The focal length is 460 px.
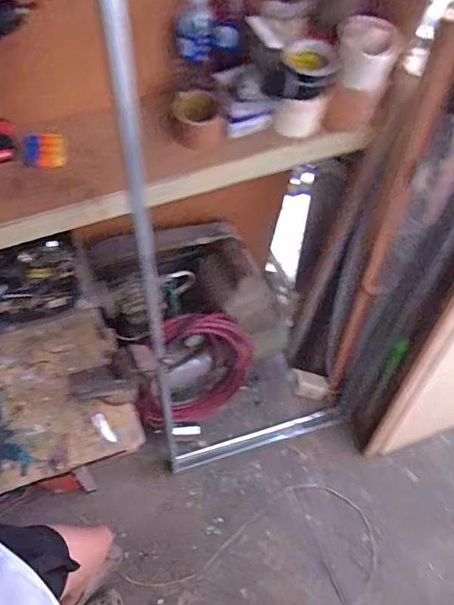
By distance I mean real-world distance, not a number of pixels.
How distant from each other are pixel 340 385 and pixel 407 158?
714 millimetres

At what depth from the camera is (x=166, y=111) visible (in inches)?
36.56

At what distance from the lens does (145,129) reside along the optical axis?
95.6 centimetres

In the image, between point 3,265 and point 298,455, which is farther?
point 298,455

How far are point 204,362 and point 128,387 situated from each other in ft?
1.776

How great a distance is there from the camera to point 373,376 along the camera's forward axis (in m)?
1.390

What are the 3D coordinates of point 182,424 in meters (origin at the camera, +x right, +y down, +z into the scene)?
(-0.140, 0.380, 1.345)

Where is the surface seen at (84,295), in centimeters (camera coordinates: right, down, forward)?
(-27.3, -0.6, 86.3)

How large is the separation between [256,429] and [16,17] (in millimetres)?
1141

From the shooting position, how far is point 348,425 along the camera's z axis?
1.449 m

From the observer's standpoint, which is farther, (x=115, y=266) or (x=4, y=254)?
(x=115, y=266)

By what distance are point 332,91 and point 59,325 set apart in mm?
615

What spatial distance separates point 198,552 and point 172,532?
9.5 cm

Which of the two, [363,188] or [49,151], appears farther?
[363,188]

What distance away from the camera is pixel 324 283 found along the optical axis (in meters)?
1.381

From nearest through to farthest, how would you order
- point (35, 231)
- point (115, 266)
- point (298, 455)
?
point (35, 231)
point (115, 266)
point (298, 455)

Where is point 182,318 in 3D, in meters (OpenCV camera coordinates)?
(-0.113, 0.049, 1.107)

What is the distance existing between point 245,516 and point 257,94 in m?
1.068

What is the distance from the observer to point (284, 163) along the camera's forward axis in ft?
3.128

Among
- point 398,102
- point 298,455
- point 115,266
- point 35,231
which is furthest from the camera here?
point 298,455

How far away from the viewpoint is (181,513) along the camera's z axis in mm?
1283

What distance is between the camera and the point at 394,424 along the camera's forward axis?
1.330 metres

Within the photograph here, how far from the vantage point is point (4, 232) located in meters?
0.790
